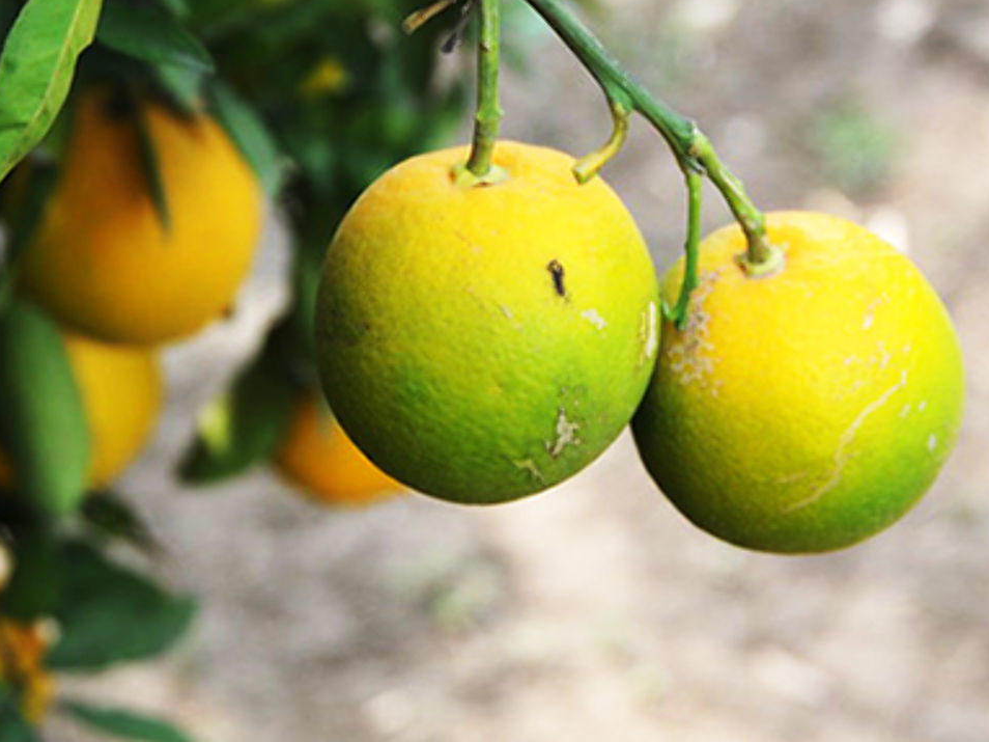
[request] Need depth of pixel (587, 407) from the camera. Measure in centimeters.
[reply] It's roughly 43.6 cm from the lens.
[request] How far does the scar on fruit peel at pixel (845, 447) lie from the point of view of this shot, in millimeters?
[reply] Looks like 449 mm.
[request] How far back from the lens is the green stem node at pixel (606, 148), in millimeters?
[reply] It's 441 mm away.
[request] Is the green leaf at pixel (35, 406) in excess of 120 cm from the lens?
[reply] Nope.
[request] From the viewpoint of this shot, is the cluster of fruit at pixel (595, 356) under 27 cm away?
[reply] Nope.
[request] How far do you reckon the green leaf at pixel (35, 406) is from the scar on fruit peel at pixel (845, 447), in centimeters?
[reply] Close to 35.0 cm.
